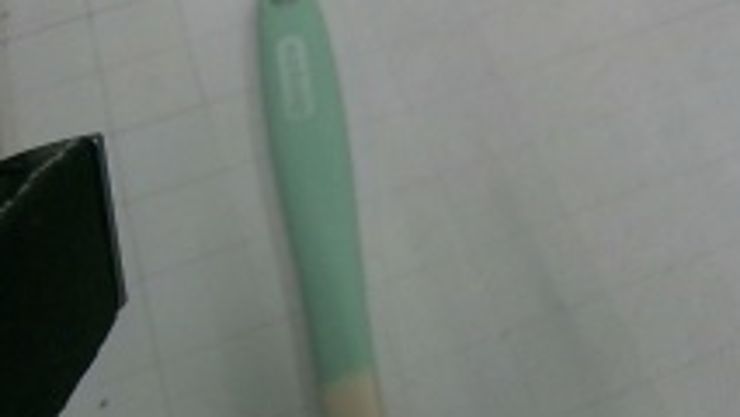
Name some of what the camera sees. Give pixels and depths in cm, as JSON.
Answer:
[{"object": "slim plastic-looking utensil handle", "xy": [310, 172], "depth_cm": 18.3}]

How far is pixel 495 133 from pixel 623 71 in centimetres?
3.8

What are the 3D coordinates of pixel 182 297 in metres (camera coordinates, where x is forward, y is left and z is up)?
(0.174, 0.042, -0.020)

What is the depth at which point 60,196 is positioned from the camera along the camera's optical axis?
0.276ft

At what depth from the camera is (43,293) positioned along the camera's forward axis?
3.17 inches

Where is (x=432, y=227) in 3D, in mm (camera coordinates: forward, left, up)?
(176, -15, -4)

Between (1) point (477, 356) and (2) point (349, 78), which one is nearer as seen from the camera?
(1) point (477, 356)

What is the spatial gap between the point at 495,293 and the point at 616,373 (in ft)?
0.098

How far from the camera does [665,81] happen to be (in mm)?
185

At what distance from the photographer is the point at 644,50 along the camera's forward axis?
0.620 feet

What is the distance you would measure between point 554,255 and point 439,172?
33mm

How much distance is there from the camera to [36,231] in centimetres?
7.9

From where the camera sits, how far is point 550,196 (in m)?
0.177

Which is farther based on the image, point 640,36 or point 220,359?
point 640,36

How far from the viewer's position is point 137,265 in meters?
0.178

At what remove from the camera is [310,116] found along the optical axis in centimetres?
18.9

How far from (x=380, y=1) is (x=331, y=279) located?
78 mm
